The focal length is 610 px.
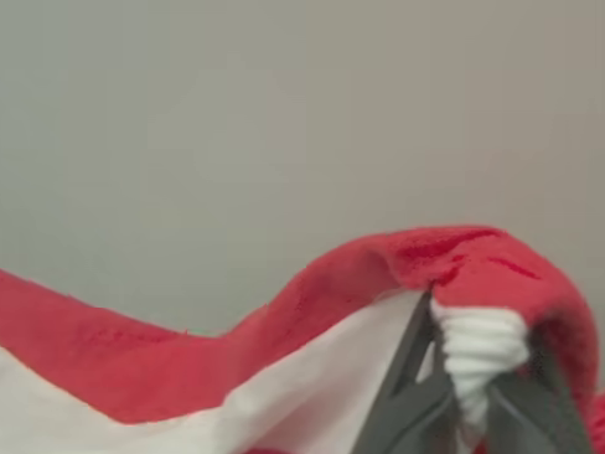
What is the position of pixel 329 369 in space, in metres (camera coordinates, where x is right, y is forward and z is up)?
(0.006, 0.137, -0.031)

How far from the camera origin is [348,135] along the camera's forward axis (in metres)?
0.497

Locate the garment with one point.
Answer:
(81, 372)

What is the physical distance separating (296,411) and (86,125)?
57.4 cm

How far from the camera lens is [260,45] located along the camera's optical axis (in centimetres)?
49.5

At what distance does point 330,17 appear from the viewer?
0.448 metres

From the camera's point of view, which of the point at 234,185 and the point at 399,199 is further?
the point at 234,185

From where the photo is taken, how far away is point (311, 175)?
540 millimetres

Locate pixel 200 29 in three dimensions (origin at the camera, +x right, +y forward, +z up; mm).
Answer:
(-76, 518, 154)

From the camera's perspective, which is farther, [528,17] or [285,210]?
[285,210]

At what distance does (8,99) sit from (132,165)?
14.9 cm

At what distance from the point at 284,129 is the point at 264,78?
4.3 cm

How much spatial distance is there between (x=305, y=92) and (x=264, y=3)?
0.069 meters

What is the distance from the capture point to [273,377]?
14.4cm

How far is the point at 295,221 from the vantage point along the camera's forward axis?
582 mm

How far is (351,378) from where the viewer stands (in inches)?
5.30

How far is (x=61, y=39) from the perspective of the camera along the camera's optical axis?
24.06 inches

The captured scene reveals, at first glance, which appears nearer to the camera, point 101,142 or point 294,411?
point 294,411
